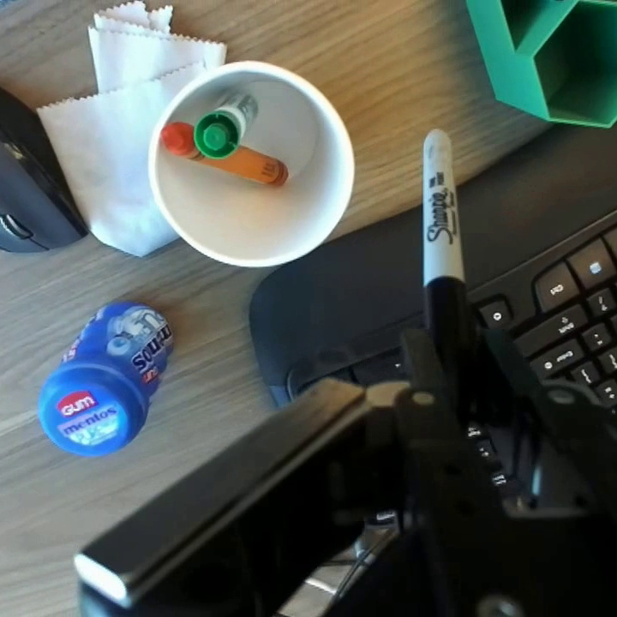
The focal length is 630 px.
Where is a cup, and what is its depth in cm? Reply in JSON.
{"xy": [250, 224], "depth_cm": 32.4}
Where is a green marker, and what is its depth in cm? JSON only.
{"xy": [224, 125], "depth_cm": 25.3}
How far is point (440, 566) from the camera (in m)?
0.077
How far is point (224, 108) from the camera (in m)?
0.280
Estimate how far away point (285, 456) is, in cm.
10.7
